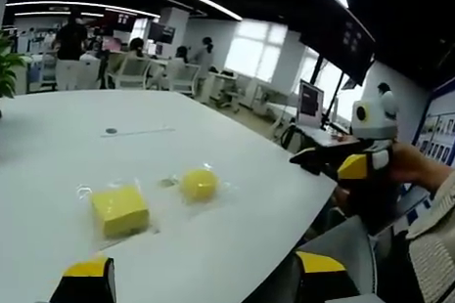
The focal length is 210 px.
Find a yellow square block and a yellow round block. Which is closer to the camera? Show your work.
Yellow square block: pixel (119, 211), depth ≈ 30.6 cm
Yellow round block: pixel (200, 185), depth ≈ 43.6 cm
Depths: 30.6 < 43.6
Closer: yellow square block
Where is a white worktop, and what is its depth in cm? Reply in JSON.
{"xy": [33, 173], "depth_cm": 34.8}
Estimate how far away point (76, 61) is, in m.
2.186
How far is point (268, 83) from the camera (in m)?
4.943
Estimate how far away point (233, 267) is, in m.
0.315
